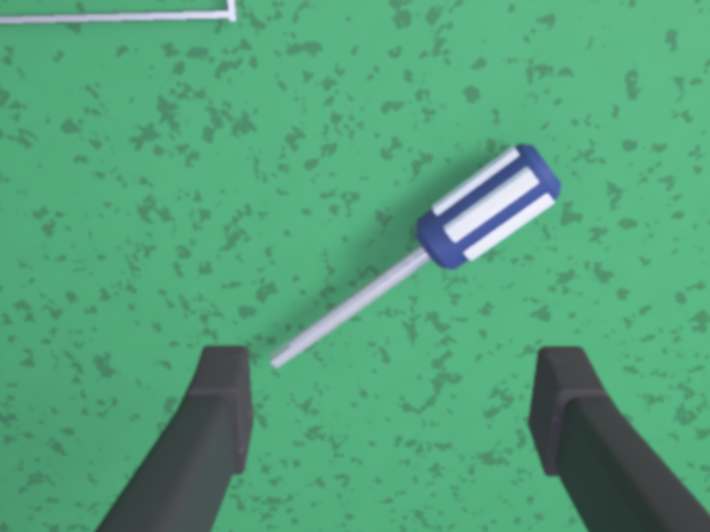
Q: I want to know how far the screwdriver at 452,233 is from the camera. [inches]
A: Roughly 9.1 inches from the viewpoint.
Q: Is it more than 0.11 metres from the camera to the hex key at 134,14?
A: Yes
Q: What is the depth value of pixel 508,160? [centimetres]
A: It's about 22.9 centimetres away.
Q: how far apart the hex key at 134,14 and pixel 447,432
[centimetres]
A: approx 18.9 centimetres
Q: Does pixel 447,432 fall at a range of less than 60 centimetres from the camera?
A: Yes
